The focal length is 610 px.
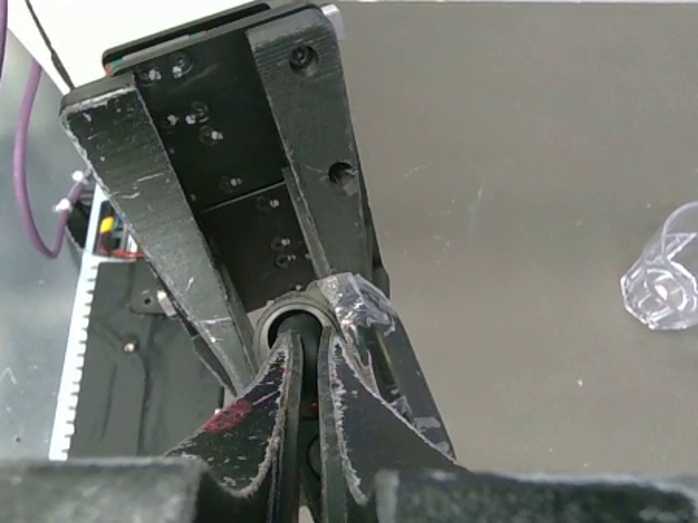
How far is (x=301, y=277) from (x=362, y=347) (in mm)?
85

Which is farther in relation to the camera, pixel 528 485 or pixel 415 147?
pixel 415 147

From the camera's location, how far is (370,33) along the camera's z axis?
2.042 ft

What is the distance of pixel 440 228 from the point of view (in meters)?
0.54

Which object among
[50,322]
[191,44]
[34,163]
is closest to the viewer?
[191,44]

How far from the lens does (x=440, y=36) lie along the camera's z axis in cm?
62.5

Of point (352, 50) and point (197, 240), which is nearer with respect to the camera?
point (197, 240)

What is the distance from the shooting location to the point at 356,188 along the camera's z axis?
0.17 metres

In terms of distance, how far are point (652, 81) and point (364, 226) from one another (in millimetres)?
556

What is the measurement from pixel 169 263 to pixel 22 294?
1.336 feet

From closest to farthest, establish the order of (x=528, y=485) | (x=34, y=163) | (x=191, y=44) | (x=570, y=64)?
(x=528, y=485) → (x=191, y=44) → (x=34, y=163) → (x=570, y=64)

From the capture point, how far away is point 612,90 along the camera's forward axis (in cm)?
60.5

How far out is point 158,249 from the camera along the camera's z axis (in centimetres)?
16.2

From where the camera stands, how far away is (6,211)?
0.53m

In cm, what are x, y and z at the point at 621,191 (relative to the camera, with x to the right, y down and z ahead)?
(24.9, -6.4, 56.1)

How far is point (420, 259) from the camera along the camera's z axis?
0.53 m

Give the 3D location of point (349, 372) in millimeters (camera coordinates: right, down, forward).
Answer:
(0, 21, 116)

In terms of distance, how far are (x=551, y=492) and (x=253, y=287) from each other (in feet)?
0.61

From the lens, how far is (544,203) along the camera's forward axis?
1.815ft

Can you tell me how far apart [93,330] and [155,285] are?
0.201 ft

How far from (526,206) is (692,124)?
0.638 feet

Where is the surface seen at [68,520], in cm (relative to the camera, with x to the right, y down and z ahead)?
(-1.5, 1.4, 3.2)
